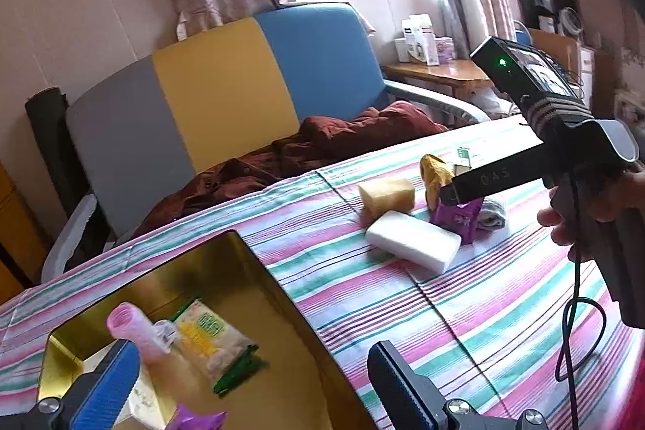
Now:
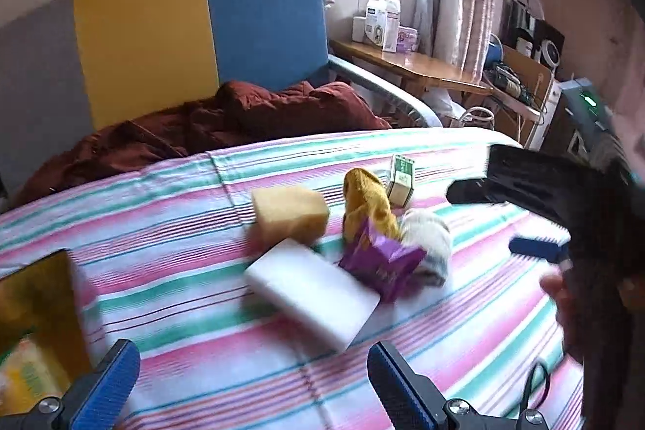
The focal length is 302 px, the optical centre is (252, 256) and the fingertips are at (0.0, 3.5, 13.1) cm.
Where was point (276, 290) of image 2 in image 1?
[390, 240]
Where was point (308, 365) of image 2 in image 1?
[421, 285]
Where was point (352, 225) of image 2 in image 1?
[432, 193]
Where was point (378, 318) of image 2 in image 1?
[463, 253]
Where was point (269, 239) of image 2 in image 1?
[376, 213]
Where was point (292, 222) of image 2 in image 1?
[390, 196]
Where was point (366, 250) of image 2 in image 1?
[444, 206]
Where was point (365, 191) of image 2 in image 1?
[435, 168]
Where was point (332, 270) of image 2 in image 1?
[426, 224]
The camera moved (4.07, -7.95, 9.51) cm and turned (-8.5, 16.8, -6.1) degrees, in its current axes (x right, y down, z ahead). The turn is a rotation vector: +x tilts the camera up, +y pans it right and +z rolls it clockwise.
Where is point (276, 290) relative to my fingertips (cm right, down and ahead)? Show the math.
In image 1: (390, 240)
Lens distortion: small
Without the rotation = (390, 240) rotated by (8.5, -16.8, 6.1) degrees = (298, 207)
Parallax in y = 207 - 290 = -83 px
Pixels from centre = 207 - 256 = -49 px
Depth = (focal length * move down - pixels from centre * move ahead) / parallax = (302 * (-7.95) - (-49) * 9.51) / (-83) = (-2400.9 - (-465.99)) / (-83) = -1934.91 / (-83) = 23.3 cm
Right of the camera = (x - centre x) * depth / focal length = (276 - 252) * 23.3 / 302 = 1.9 cm
Down from the camera = (y - centre y) * depth / focal length = (290 - 256) * 23.3 / 302 = 2.6 cm
Offset = (right, down, depth) - fingertips = (1.9, 2.6, 23.3) - (0.0, 3.5, 13.1) = (1.9, -0.9, 10.2) cm
Would closing now pinch that exact spot? no
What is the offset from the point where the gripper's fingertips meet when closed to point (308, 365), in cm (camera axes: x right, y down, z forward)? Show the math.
In image 1: (421, 285)
Lens distortion: large, but it mostly cancels out here
Without the rotation = (421, 285) rotated by (8.5, -16.8, 6.1) degrees = (317, 251)
Parallax in y = 251 - 365 = -114 px
Pixels from centre = 251 - 256 = -5 px
Depth = (focal length * move down - pixels from centre * move ahead) / parallax = (302 * (-7.95) - (-5) * 9.51) / (-114) = (-2400.9 - (-47.55)) / (-114) = -2353.35 / (-114) = 20.6 cm
Right of the camera ~ 4.1 cm
Down from the camera ~ 7.9 cm
Offset = (right, down, depth) - fingertips = (4.1, 7.9, 20.6) - (0.0, 3.5, 13.1) = (4.1, 4.4, 7.5) cm
Would closing now pinch that exact spot? no
